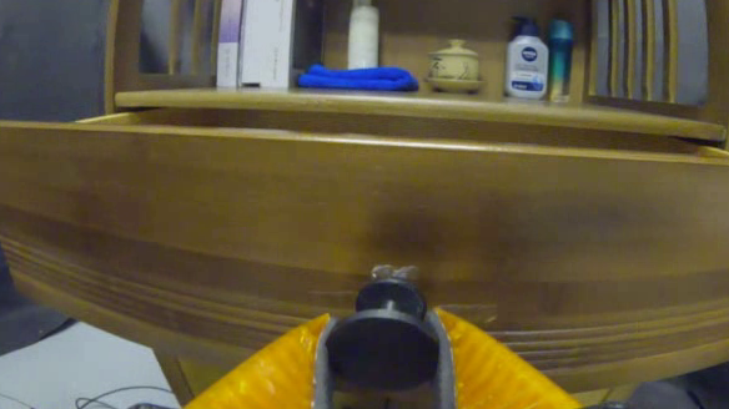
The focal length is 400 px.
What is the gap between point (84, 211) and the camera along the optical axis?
0.541ft

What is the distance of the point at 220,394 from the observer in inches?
3.55

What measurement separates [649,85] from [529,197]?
0.357 meters

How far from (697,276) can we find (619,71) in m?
0.406

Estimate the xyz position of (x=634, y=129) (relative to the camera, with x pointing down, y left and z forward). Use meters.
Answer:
(-0.058, -0.198, 0.241)

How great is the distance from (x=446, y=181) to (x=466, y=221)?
0.060 ft

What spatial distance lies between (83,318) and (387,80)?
413 mm

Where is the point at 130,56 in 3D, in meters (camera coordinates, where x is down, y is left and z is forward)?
(-0.146, 0.218, 0.298)

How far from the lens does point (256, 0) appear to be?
421mm

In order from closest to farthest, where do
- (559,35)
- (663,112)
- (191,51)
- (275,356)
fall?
(275,356), (663,112), (191,51), (559,35)

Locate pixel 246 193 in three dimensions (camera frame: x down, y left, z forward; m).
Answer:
(-0.004, 0.044, 0.147)

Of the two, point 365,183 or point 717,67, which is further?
point 717,67

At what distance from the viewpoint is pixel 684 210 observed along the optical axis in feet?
0.410

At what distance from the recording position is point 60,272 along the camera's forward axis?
0.604 ft

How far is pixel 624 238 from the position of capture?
0.133 m

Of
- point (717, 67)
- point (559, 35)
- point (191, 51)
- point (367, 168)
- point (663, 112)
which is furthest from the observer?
point (559, 35)

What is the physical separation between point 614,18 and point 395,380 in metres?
0.540

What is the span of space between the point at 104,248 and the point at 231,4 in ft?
1.336

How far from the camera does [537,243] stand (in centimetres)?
13.8

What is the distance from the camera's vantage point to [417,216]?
14.0 centimetres

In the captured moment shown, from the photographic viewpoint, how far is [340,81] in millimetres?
450

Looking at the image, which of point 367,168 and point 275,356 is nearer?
point 275,356

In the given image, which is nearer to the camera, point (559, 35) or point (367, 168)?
point (367, 168)
